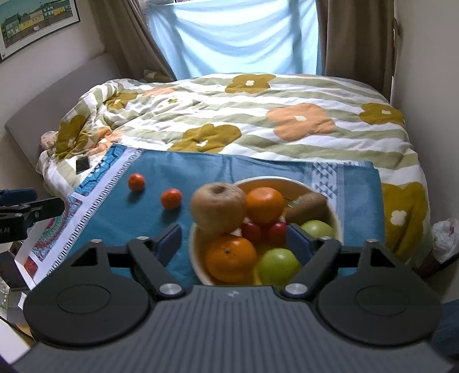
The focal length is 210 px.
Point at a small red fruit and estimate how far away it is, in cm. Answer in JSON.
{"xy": [171, 197], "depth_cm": 34.8}
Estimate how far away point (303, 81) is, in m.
1.043
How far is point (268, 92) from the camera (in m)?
1.033
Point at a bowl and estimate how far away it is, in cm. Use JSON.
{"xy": [200, 241], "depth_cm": 27.7}
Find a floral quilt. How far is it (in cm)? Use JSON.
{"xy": [276, 117], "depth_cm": 85.3}
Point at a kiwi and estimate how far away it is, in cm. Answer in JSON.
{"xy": [308, 207], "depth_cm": 26.3}
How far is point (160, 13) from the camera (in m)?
1.278
